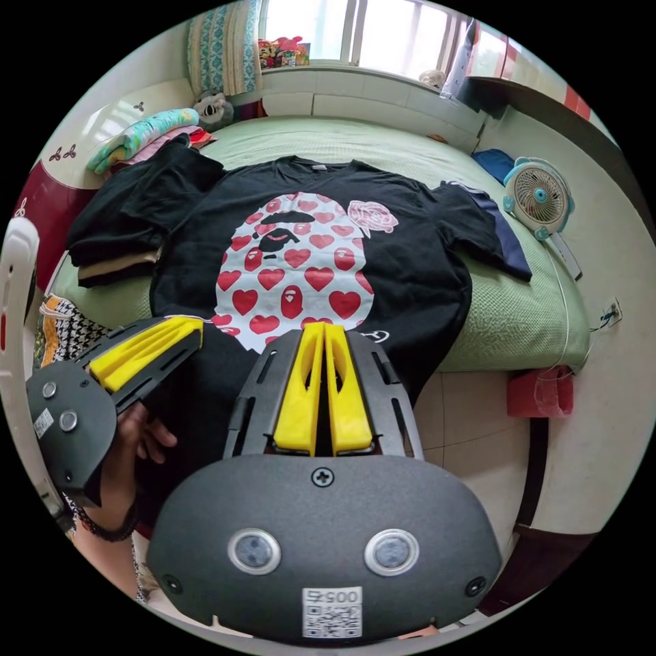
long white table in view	nope
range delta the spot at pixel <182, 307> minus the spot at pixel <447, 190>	-7.8cm
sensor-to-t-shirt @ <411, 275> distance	27.0cm
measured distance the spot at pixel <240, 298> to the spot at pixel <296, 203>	23.4cm
